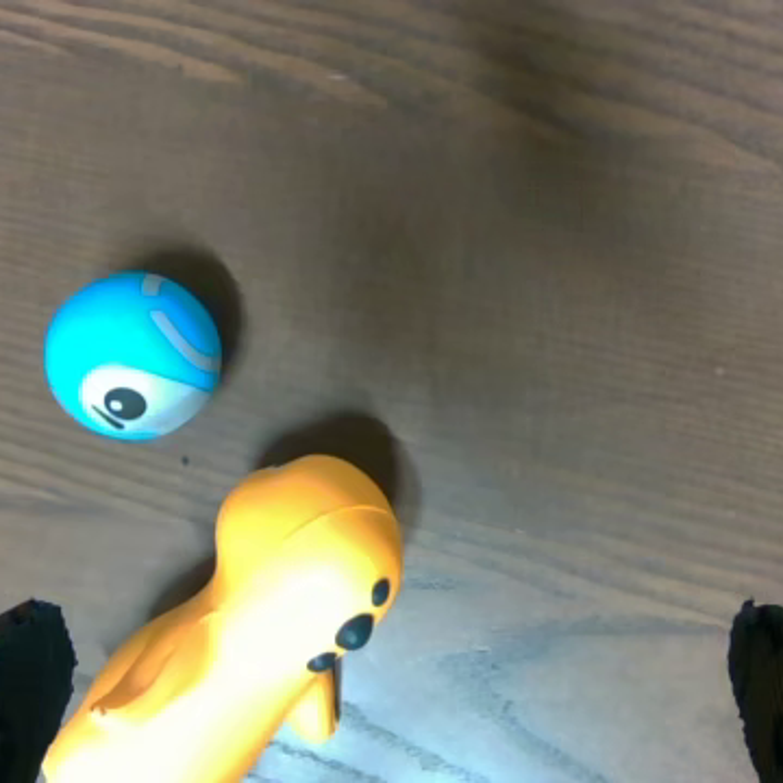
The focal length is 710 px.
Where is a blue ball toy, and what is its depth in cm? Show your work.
Position in the image: (133, 346)
Edge pixels: (72, 296), (192, 416)
Size in pixels = sqrt((192 - 72)^2 + (416 - 296)^2) = 170 px
Physical size ≈ 5.5 cm
Distance = focal length * physical size / size in pixels = 710 * 5.5 / 170 = 23.0 cm
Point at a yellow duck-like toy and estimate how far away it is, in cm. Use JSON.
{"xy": [220, 673], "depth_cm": 21.2}
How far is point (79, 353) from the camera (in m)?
0.225
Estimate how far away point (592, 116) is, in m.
0.284
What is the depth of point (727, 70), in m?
0.284
